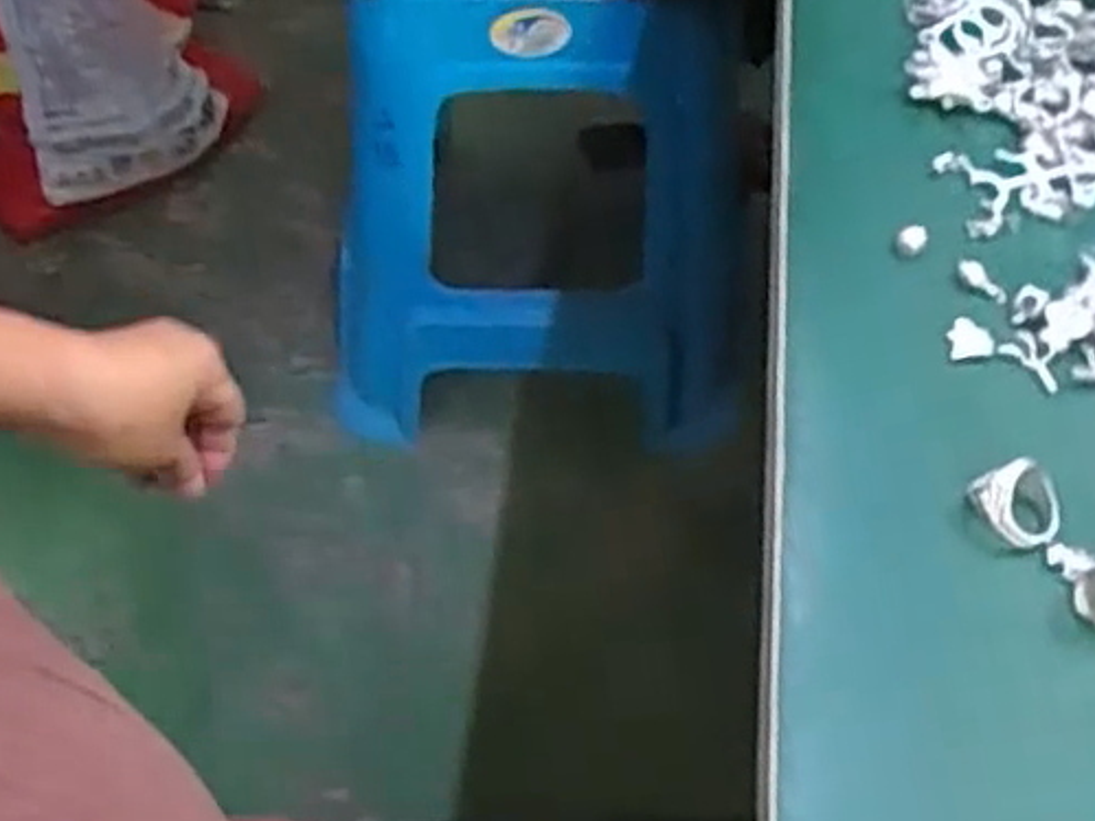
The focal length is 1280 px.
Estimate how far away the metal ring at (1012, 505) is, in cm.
37.6
